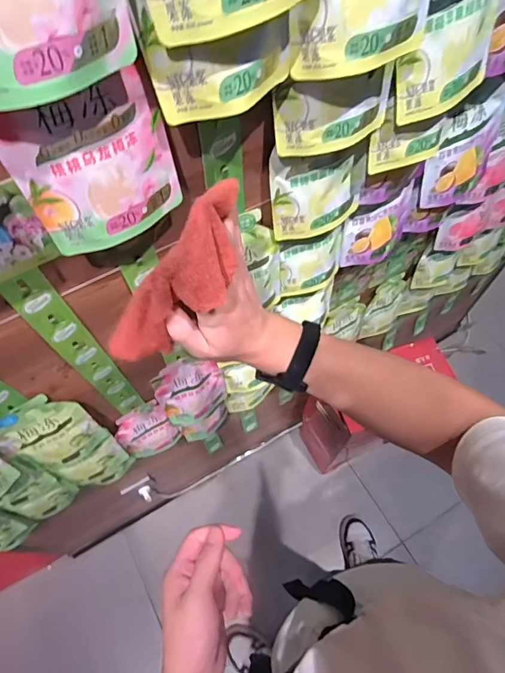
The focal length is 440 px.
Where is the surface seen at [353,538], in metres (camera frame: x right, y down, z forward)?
(0.318, 0.638, 1.385)

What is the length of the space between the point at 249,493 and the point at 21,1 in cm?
151.3

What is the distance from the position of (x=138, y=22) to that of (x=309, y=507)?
1501mm

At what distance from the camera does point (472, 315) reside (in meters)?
1.648

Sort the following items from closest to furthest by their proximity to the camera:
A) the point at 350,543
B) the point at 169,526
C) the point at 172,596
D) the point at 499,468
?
the point at 499,468 < the point at 172,596 < the point at 350,543 < the point at 169,526

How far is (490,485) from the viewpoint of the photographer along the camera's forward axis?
0.361m

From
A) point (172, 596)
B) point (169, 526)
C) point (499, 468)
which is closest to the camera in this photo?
point (499, 468)

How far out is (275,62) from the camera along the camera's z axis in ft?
1.215

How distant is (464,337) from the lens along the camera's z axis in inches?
65.81

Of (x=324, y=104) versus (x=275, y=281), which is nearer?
(x=324, y=104)

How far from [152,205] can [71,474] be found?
24.05 inches

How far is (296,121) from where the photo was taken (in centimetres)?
43.7

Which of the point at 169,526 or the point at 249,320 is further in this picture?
the point at 169,526

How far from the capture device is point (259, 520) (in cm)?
154.6

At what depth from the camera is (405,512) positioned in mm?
1433

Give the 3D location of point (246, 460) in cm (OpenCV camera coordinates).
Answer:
(-2.0, 44.4, 156.7)

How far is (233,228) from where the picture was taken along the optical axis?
39.0 centimetres

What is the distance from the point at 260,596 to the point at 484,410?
1.335 metres

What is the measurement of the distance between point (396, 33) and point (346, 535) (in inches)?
54.33

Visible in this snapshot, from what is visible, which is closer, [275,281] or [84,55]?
[84,55]

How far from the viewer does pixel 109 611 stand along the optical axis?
1.513 meters

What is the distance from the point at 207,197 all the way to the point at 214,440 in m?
0.962

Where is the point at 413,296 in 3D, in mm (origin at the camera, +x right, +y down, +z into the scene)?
(383, -96, 1045)
